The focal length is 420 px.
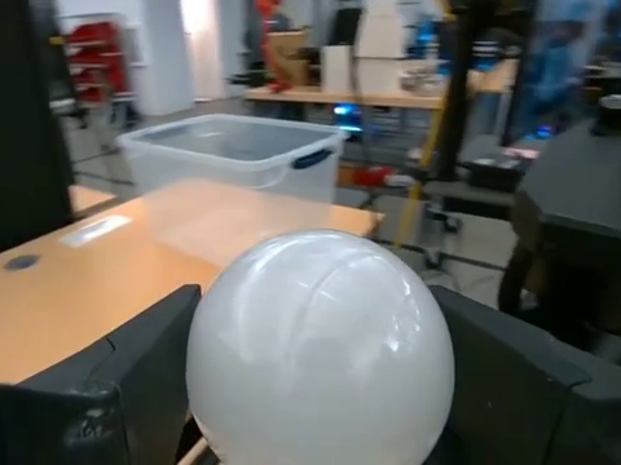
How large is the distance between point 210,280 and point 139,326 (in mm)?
834

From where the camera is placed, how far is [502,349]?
0.266ft

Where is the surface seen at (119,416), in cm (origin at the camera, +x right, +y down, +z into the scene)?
(-2.9, 2.8, 6.2)

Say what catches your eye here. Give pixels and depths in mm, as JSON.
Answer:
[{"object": "lightbulb", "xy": [318, 348], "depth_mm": 84}]

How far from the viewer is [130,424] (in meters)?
0.065

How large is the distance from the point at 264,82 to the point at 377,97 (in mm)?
950

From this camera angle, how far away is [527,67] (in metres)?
0.847

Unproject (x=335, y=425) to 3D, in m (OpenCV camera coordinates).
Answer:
(0.005, 0.038, 0.082)

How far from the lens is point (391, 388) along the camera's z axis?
8.5 centimetres

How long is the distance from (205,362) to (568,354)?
2.67 inches

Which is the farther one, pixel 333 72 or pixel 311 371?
pixel 333 72

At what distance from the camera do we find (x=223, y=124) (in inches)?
43.74

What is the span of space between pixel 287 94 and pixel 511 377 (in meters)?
2.546

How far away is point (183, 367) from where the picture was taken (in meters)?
0.089

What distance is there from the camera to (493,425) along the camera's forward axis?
0.084m

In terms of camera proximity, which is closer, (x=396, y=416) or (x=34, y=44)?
(x=396, y=416)

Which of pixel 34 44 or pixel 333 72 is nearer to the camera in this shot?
pixel 34 44

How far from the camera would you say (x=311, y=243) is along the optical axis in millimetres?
100
